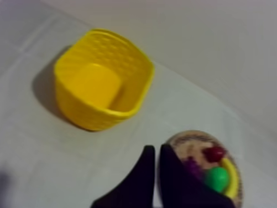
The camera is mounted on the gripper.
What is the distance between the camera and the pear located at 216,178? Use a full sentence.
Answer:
The pear located at 216,178 is at a depth of 515 mm.
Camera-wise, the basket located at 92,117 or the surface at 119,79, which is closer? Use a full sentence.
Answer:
Of the basket located at 92,117 and the surface at 119,79, the one in front from the camera's view is the basket located at 92,117.
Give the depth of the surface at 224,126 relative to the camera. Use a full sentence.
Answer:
In camera coordinates, the surface at 224,126 has a depth of 747 mm.
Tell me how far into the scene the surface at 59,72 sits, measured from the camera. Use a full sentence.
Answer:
As far as I can tell, the surface at 59,72 is 385 mm from the camera.
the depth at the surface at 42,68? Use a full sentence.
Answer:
In camera coordinates, the surface at 42,68 has a depth of 494 mm.
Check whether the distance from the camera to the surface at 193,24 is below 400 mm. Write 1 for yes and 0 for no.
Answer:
0
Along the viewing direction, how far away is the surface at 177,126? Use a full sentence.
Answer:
The depth of the surface at 177,126 is 623 mm.
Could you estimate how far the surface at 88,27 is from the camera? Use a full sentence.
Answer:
The surface at 88,27 is at a depth of 660 mm.
